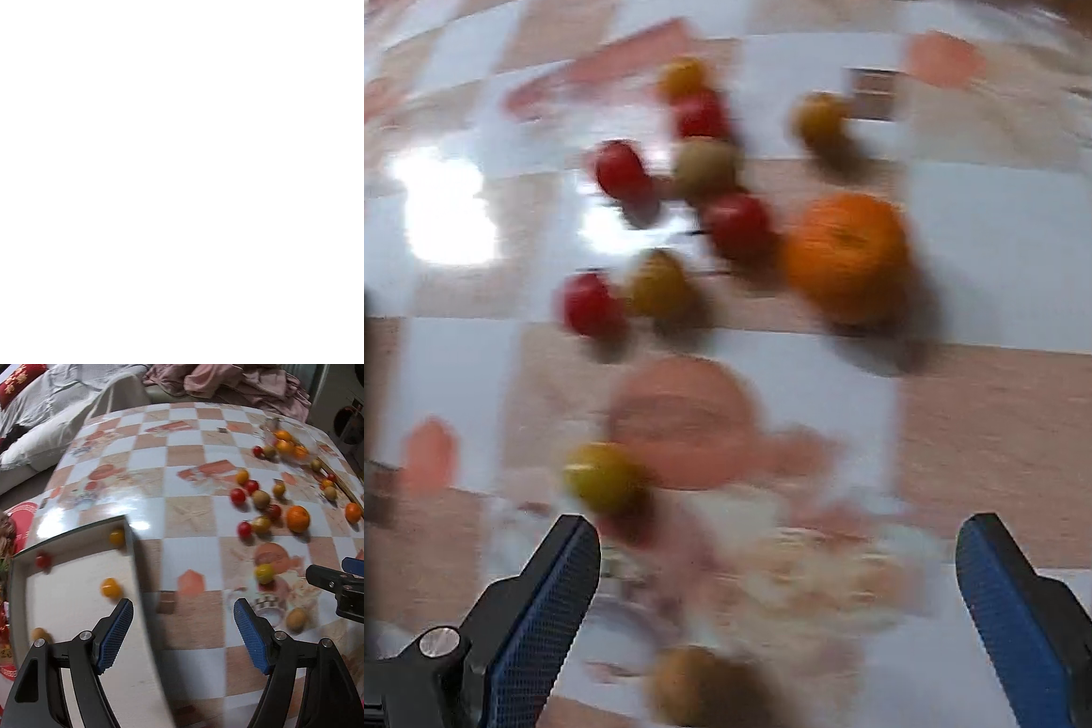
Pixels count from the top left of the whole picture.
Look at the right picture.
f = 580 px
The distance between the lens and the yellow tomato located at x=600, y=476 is 16 centimetres.
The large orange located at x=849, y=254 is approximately 4 centimetres in width.
